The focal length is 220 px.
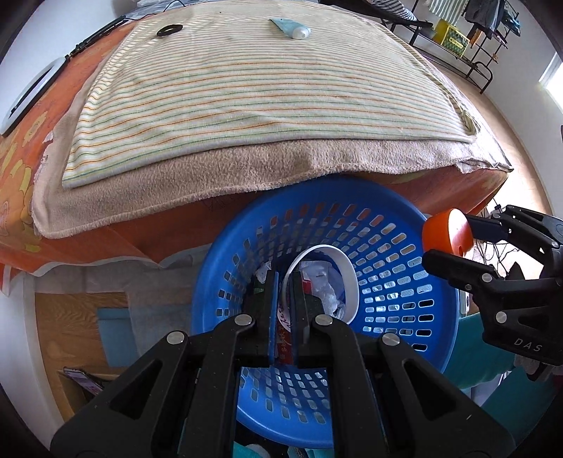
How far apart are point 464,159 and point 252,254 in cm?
26.9

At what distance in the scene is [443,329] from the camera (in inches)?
6.20

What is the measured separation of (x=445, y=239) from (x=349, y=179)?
3.98 inches

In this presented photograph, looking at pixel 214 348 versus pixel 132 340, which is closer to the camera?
pixel 214 348

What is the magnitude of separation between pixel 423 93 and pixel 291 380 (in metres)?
0.43

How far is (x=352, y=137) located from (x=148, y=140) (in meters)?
0.14

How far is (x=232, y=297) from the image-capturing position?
0.23 m

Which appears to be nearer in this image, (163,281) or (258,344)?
(258,344)

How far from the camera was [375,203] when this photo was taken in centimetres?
21.0

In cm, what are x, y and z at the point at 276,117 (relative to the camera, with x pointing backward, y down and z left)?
(-13.5, -7.1, 0.4)

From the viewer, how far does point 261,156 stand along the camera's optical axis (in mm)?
125

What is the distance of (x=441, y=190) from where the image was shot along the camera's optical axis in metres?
0.24

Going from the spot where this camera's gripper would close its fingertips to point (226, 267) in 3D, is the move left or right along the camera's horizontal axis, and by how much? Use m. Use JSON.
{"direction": "left", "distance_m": 0.047}

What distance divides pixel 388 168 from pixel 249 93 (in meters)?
0.12

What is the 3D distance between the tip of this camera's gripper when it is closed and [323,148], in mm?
87

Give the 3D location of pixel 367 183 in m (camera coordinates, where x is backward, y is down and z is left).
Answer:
(-0.192, -0.037, -0.081)

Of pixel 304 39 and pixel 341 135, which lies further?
pixel 304 39

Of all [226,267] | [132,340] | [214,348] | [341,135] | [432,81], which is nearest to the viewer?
[214,348]

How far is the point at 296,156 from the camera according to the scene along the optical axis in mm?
128

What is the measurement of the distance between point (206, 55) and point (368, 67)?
0.18 metres

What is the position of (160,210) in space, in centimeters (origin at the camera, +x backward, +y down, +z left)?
(-11.5, -0.7, 7.3)

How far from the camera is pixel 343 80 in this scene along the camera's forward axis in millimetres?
172

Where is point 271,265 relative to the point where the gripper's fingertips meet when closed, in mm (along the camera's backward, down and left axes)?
(-229, 37, 17)

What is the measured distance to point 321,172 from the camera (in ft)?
0.41

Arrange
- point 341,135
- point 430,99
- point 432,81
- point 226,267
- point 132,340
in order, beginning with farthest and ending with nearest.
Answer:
point 132,340
point 432,81
point 430,99
point 226,267
point 341,135

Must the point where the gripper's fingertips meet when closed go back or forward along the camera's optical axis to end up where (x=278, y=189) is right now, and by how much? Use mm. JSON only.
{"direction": "forward", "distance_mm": 44}

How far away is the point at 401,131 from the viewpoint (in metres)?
0.15
